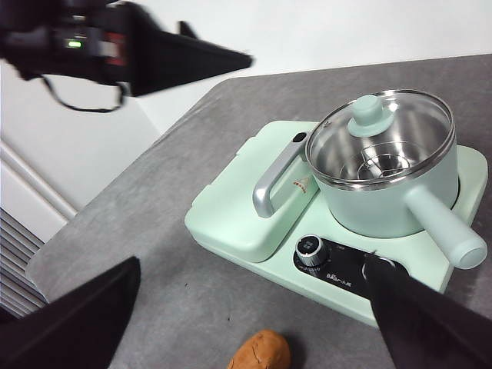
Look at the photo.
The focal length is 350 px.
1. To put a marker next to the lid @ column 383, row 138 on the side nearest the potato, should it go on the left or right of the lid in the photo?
left
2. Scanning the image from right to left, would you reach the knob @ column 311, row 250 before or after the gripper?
before
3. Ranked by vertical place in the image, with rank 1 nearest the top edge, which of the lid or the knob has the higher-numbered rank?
the knob
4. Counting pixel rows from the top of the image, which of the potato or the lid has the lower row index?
the lid
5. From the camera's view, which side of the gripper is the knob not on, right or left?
left
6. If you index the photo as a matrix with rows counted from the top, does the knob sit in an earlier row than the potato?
yes
